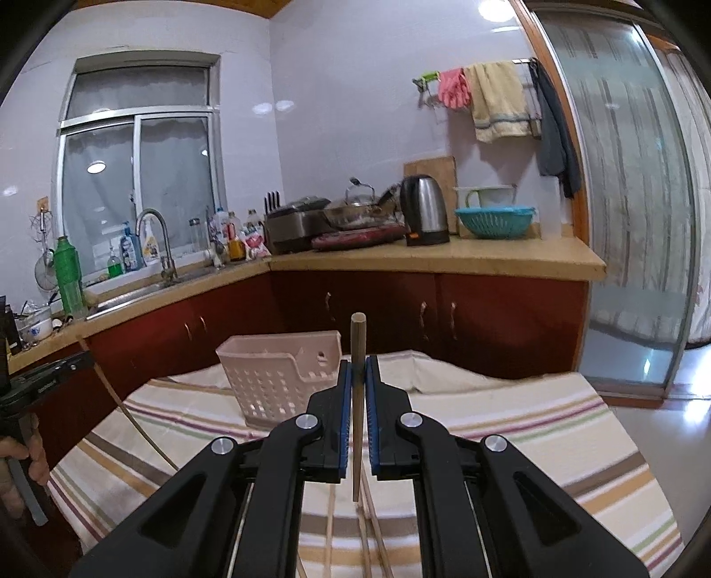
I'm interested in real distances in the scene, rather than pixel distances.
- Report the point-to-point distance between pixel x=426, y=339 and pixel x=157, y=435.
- Around 0.687 metres
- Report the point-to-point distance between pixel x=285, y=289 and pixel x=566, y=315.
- Around 0.966 metres
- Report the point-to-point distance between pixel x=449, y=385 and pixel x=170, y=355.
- Around 0.871 metres
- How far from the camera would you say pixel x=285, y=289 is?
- Around 1.074 metres
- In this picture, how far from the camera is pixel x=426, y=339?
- Around 0.723 metres
